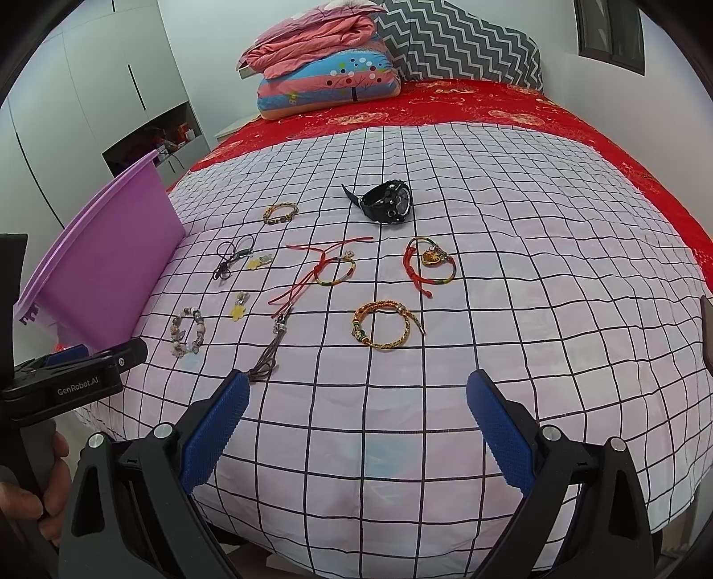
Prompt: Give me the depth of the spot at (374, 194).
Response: From the lens, the spot at (374, 194) is about 14.8 inches away.

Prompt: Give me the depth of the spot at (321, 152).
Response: The distance from the camera to the spot at (321, 152) is 23.0 inches.

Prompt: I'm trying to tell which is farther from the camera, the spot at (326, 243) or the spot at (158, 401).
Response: Measured from the camera, the farther of the spot at (326, 243) and the spot at (158, 401) is the spot at (326, 243).

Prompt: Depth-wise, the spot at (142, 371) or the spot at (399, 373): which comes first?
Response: Of the spot at (142, 371) and the spot at (399, 373), the shallower in depth is the spot at (399, 373).

